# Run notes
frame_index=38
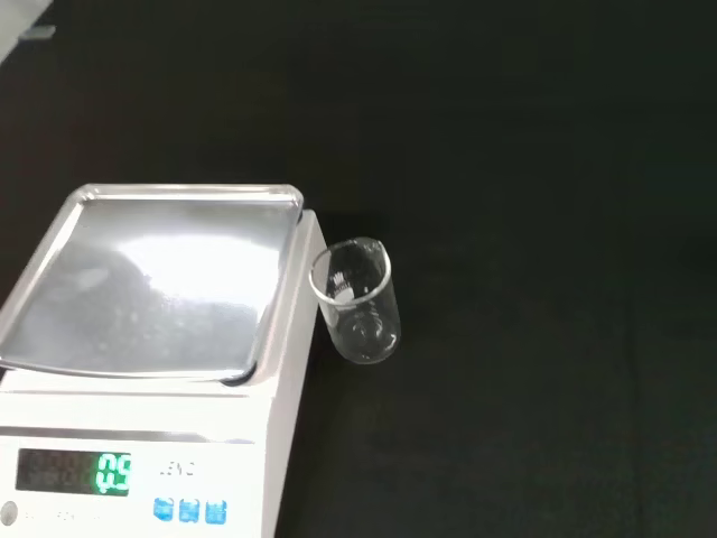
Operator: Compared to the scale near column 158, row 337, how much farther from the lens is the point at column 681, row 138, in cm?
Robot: approx. 13.9 centimetres
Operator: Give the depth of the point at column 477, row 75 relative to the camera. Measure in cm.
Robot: approx. 65.7 centimetres
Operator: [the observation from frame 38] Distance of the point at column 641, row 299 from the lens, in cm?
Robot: approx. 47.5 centimetres
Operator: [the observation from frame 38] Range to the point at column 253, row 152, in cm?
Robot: approx. 63.6 centimetres
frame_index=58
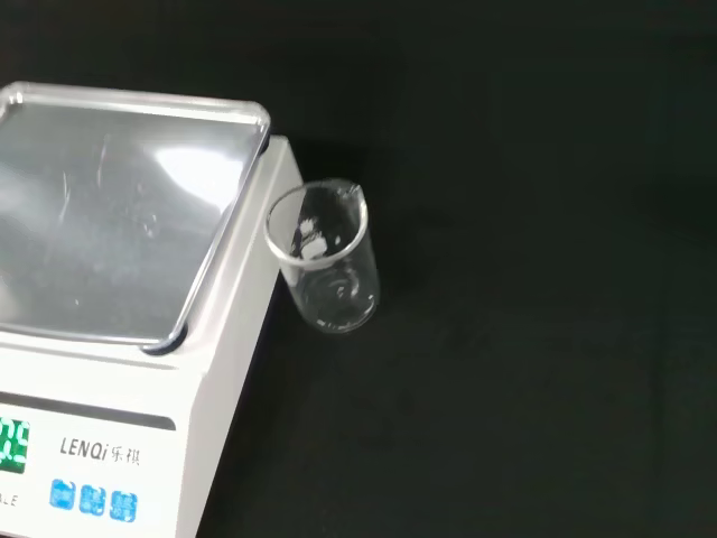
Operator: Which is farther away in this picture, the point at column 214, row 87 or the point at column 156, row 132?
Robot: the point at column 214, row 87
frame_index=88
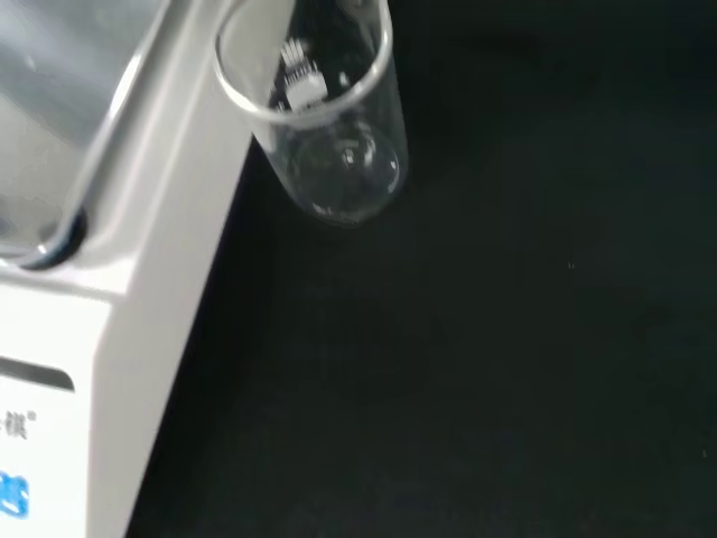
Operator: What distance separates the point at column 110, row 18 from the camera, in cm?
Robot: approx. 22.0 centimetres
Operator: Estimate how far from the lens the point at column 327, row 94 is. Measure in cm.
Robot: approx. 25.9 centimetres
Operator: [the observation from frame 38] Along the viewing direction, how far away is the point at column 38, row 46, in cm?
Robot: approx. 81.5 centimetres
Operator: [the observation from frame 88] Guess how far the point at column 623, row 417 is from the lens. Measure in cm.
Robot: approx. 22.6 centimetres
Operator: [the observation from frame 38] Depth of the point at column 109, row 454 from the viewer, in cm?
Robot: approx. 40.8 centimetres
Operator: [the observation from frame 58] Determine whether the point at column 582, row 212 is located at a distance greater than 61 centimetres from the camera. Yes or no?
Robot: no
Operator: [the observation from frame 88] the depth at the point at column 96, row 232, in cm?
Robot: approx. 20.4 centimetres
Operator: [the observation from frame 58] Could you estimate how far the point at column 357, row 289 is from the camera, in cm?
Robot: approx. 37.0 centimetres
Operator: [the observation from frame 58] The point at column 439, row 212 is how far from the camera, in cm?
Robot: approx. 43.5 centimetres
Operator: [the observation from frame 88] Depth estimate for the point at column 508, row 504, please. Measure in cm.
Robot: approx. 22.2 centimetres
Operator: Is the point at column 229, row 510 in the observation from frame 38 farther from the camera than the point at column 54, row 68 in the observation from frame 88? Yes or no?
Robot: yes
